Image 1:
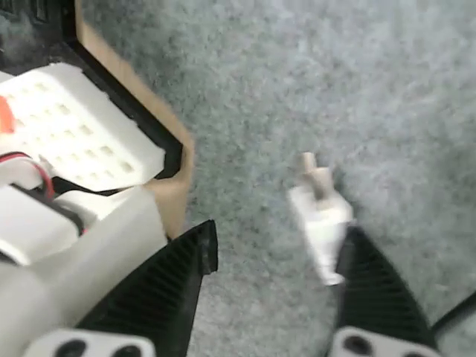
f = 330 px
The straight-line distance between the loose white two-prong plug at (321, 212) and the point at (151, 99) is 7.7 cm.
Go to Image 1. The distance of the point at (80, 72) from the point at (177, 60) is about 4.0 cm.
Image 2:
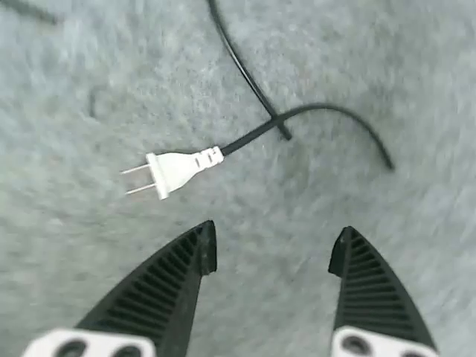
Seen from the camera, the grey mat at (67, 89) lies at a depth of 17.0 cm.
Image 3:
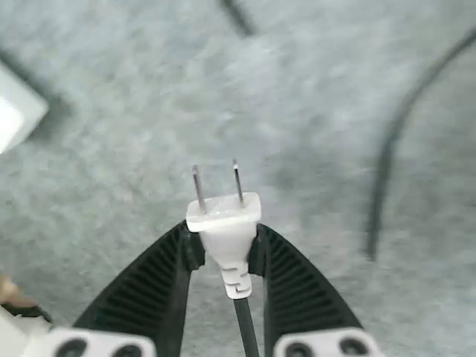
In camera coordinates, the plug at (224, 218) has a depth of 11.2 cm.
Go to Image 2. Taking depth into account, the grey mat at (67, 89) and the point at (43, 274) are 10.2 cm apart.
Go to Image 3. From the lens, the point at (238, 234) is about 11.4 cm away.
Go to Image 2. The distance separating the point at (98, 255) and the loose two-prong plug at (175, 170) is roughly 6.5 cm.
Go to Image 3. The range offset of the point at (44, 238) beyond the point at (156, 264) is 9.4 cm.
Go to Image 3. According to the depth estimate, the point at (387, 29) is 14.2 cm from the camera.
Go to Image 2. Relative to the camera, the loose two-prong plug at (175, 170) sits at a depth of 18.7 cm.
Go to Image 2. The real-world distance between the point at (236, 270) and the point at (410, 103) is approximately 14.8 cm.
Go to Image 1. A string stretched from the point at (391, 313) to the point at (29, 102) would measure 14.2 cm.
